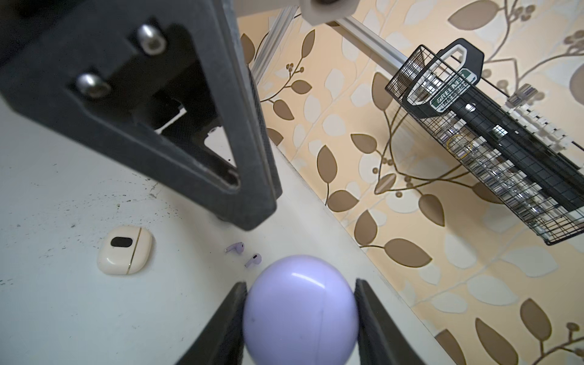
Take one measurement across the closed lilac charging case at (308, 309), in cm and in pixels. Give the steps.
Physical size ≈ 4.6 cm
Edge pixels: (244, 309), (356, 309)
Apparent size = 356 - 244 = 112 px
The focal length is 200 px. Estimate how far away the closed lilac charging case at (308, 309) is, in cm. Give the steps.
Depth = focal length × physical size / apparent size = 200 × 4.6 / 112 = 8.2 cm
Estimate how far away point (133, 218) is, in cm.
28.0
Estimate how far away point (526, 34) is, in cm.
42.9
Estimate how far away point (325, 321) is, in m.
0.079
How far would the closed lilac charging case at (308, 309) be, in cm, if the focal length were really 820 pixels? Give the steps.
Depth = focal length × physical size / apparent size = 820 × 4.6 / 112 = 33.7 cm
